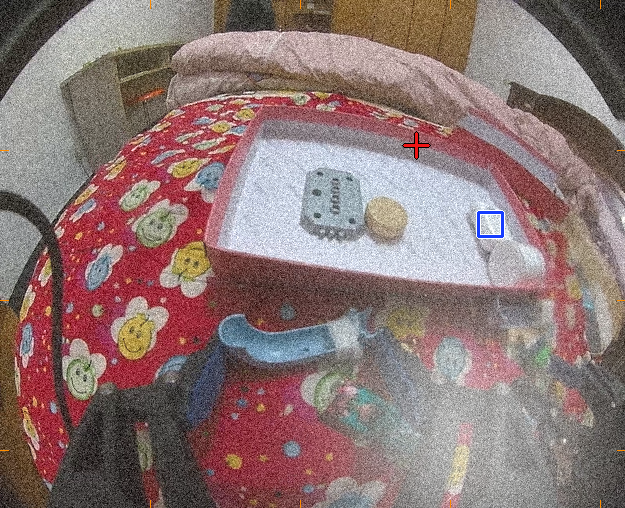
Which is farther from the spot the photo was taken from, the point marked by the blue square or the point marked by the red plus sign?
The point marked by the red plus sign, I'd say.
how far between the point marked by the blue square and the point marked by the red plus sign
They're about 116 mm apart.
